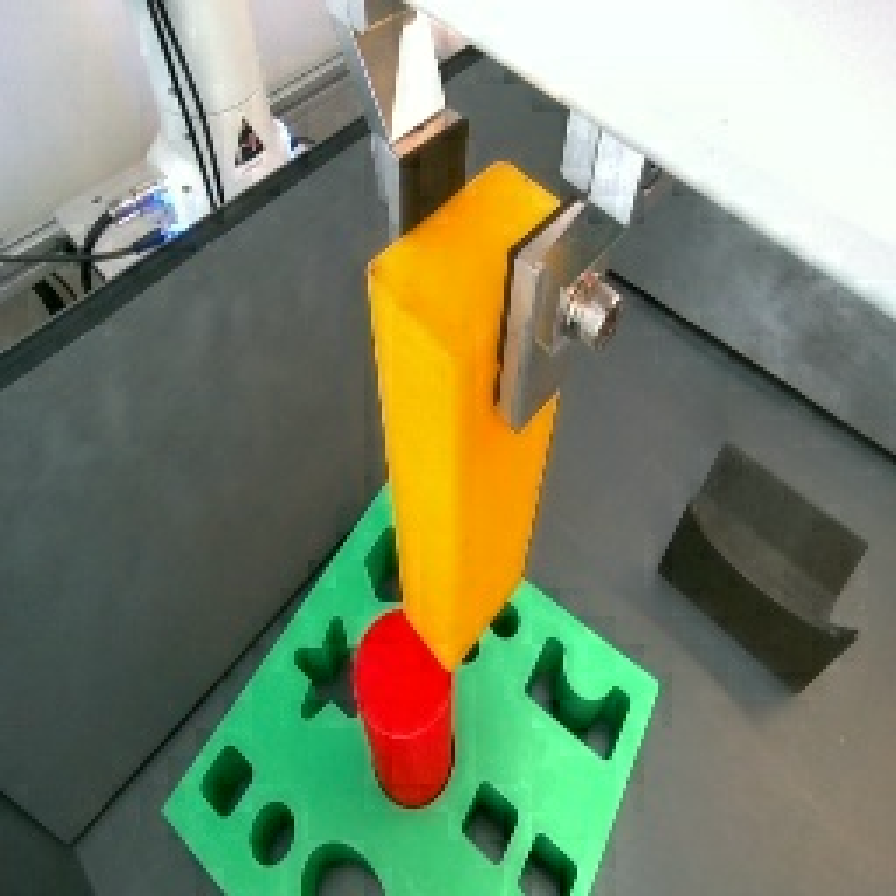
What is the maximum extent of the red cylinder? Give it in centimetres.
It measures roughly 9.9 centimetres.
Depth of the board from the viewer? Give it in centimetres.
Approximately 33.6 centimetres.
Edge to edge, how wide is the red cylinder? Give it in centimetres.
It's about 4.5 centimetres across.
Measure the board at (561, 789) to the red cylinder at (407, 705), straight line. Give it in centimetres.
I'd say 13.5 centimetres.
